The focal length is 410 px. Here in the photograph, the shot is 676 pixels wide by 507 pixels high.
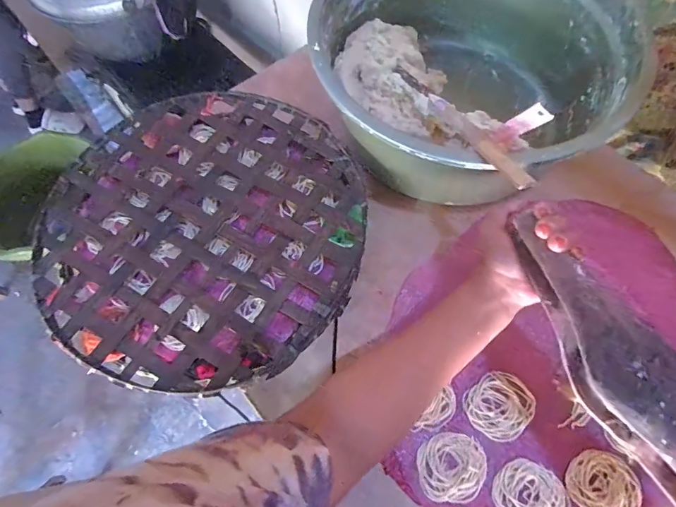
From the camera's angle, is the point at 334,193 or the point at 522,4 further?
the point at 522,4

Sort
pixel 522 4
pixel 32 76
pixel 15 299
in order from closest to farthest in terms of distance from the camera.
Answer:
1. pixel 522 4
2. pixel 15 299
3. pixel 32 76

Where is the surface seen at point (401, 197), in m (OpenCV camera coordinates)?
(0.090, -0.080, 0.581)

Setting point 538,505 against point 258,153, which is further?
point 258,153

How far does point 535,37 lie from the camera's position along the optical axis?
0.642 meters

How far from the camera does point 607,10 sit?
21.80 inches

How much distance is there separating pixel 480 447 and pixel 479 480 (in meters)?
0.034

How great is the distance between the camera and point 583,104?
58.1 centimetres

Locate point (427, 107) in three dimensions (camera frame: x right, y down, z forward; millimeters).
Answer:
(107, -173, 484)

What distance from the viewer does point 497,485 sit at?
1.468ft

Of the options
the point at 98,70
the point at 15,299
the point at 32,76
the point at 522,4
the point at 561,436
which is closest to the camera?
the point at 561,436

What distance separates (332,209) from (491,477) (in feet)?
1.178

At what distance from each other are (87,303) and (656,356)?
56.5cm

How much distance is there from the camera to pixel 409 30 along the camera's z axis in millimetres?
650

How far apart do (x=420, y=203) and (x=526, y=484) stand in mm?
364

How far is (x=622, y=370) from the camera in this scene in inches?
12.34

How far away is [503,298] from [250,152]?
0.381m

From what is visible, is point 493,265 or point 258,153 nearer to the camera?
point 493,265

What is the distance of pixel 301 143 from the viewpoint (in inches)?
22.21

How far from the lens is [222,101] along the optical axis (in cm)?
59.5

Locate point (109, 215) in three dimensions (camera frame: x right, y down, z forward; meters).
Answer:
(-0.302, -0.050, 0.540)

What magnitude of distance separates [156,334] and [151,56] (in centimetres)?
107.1

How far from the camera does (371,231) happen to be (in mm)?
574
